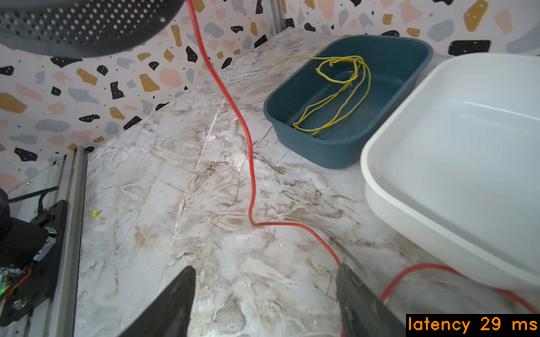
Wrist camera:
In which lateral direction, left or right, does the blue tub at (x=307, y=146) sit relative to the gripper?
Right.
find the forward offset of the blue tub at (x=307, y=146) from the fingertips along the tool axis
6.8 inches.
